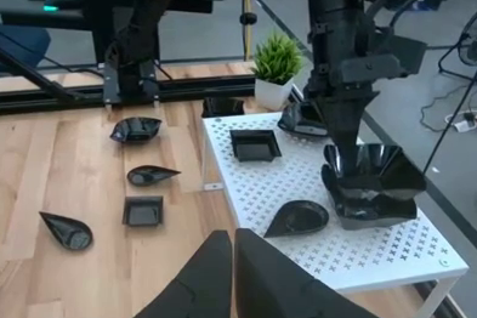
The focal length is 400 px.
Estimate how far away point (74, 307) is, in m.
0.511
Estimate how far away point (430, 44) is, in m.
3.308
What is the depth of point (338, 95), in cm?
40.3
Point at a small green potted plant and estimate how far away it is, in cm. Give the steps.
Pixel: (278, 55)
Edges: (259, 104), (286, 37)
Size in the image = √((286 − 259)² + (104 − 37)²) = 72 px
Real size ≈ 14.8 cm
Distance from the camera = focal length × real size ÷ size in the image = 400 × 14.8 ÷ 72 = 82.2 cm
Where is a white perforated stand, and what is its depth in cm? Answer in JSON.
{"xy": [364, 260], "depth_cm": 40.7}
